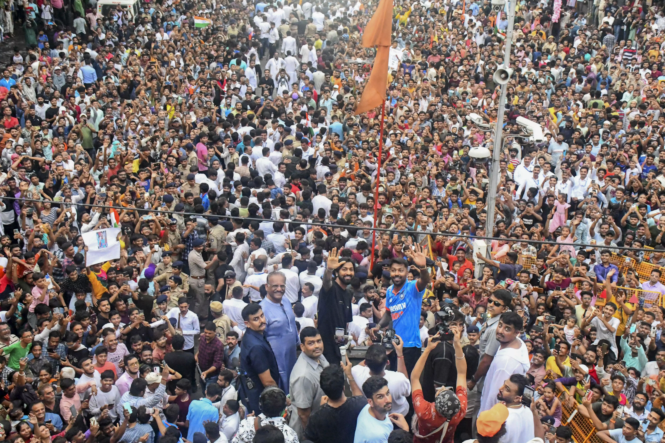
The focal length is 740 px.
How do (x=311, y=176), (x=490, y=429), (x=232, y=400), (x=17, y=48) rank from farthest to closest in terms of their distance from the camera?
1. (x=17, y=48)
2. (x=311, y=176)
3. (x=232, y=400)
4. (x=490, y=429)

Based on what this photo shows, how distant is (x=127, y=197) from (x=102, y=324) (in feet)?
9.54

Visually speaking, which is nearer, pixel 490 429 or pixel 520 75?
pixel 490 429

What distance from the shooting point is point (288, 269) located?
27.3ft

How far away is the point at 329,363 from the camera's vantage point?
248 inches

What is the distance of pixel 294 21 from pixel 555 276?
13123mm

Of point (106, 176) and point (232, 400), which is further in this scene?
point (106, 176)

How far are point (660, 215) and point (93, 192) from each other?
8.12 metres

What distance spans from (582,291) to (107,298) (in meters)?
5.42

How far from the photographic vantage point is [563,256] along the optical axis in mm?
9578

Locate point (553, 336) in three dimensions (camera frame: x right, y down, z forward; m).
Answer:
(2.36, 1.23, 7.88)

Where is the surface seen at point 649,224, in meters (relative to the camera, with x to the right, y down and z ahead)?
(4.69, 0.04, 10.92)

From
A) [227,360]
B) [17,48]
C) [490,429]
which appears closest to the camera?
[490,429]

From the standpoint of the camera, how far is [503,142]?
461 inches

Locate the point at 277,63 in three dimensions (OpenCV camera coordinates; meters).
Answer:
(-1.29, -3.73, 17.44)

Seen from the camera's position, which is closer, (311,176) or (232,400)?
(232,400)

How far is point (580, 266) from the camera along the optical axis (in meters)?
9.50

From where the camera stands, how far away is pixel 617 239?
10.7m

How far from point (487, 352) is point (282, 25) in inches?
609

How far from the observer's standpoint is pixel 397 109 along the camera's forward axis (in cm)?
1517

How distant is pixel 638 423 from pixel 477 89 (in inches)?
414

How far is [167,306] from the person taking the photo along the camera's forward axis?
324 inches

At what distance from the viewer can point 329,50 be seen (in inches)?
734
